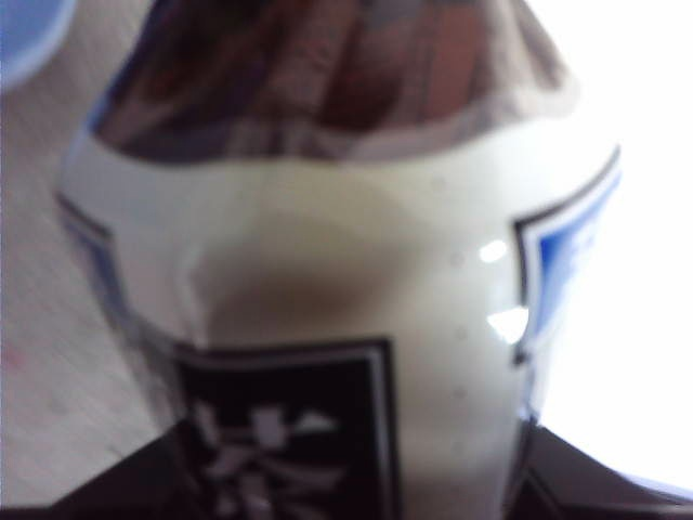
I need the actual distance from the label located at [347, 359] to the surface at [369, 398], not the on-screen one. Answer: The distance is about 1.7 centimetres.
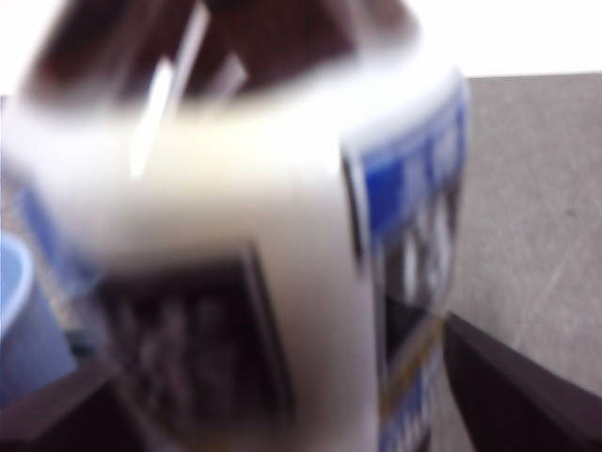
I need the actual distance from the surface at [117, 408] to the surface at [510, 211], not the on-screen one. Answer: The distance is about 26.3 centimetres.
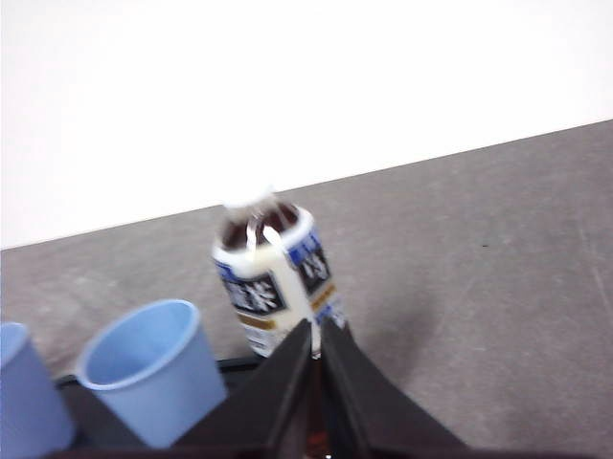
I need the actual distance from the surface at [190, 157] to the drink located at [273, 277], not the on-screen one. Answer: The distance is about 54.5 centimetres.
